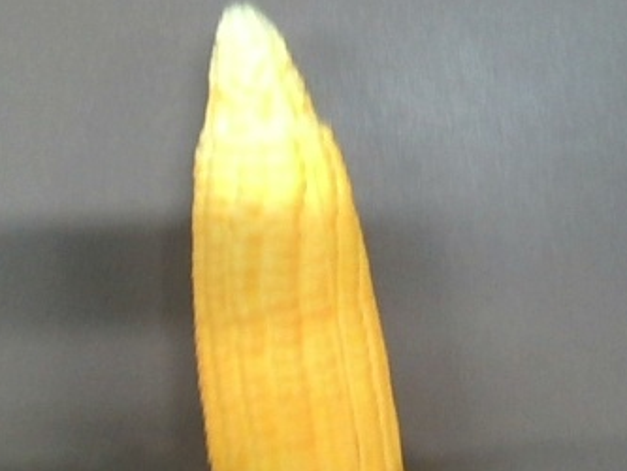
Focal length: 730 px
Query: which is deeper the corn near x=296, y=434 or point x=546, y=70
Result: Point x=546, y=70
